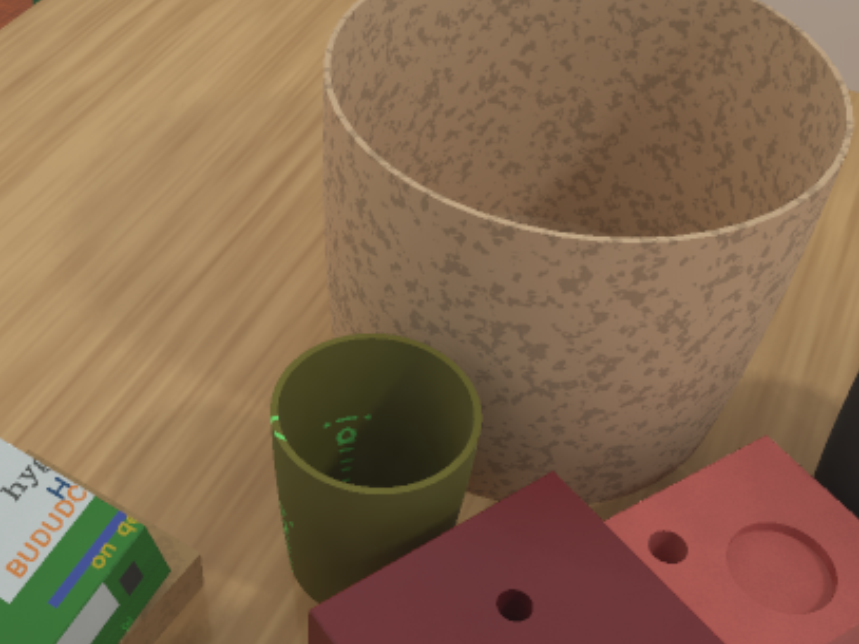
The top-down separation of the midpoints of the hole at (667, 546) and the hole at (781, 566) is 3 cm.
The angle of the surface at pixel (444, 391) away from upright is 2°.
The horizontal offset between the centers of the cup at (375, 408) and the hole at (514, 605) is 6 cm.
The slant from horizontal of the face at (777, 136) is 89°.
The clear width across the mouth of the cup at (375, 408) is 5 cm.
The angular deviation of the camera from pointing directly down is 45°.
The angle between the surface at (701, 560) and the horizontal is 0°.
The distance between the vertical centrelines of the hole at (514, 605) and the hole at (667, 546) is 6 cm.
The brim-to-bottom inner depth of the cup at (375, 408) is 6 cm.
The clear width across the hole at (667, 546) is 1 cm.
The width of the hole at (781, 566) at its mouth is 3 cm.
